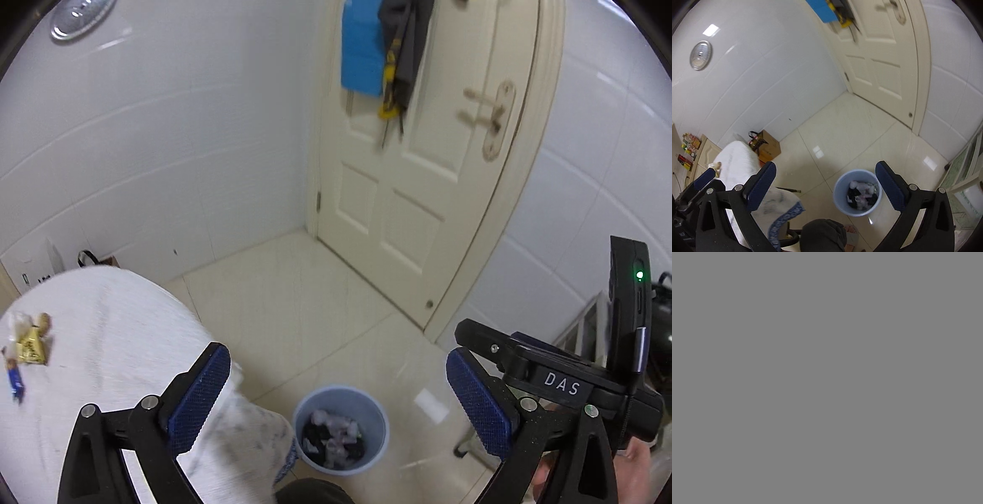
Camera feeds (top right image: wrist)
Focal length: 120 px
The depth gap between pixel [730, 161] and the farther blue bin at pixel [857, 193] is 31 centimeters.
In the real scene, the blue bin at pixel [857, 193] and pixel [758, 129] are separated by 115 centimeters, point to point.
The segment joining pixel [881, 154] and pixel [840, 103] has a length of 78 centimeters.
The distance from the camera to pixel [758, 129] is 119 centimeters.
Pixel [912, 167] has a depth from the camera of 63 centimeters.
Of pixel [776, 218] and pixel [883, 197], the shallower in depth is pixel [776, 218].
The z-distance from the camera to pixel [881, 154] is 81 centimeters.
Looking through the camera, pixel [840, 103] is about 136 centimeters away.
